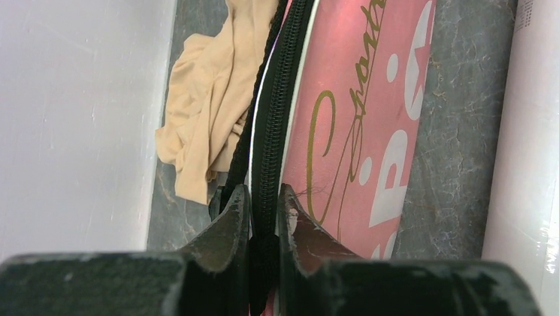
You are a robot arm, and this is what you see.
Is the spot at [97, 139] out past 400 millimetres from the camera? Yep
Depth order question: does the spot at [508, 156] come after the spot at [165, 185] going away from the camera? Nope
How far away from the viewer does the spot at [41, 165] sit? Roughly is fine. 443 millimetres
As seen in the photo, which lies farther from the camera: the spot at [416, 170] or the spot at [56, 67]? The spot at [56, 67]
